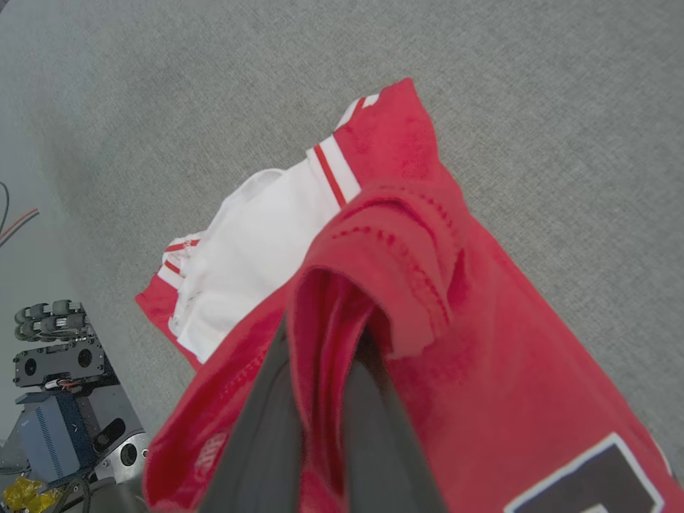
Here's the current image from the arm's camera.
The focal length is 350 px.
The camera is separated from point 167,380 by 8.4 inches.
The depth of point 137,102 is 9.6 inches.
The estimated depth of point 202,251 from the camera is 7.0 inches.
Seen from the camera, of point 559,106 and point 100,82 the further one is point 100,82.
The direct distance between point 137,102 and point 558,193 works out to 10.9 inches.
The estimated depth of point 558,193 from the camera is 6.7 inches.
Seen from the camera, point 663,43 lies at a depth of 6.8 inches.
The Euclidean distance from point 559,106 to point 202,251 measures 7.5 inches.
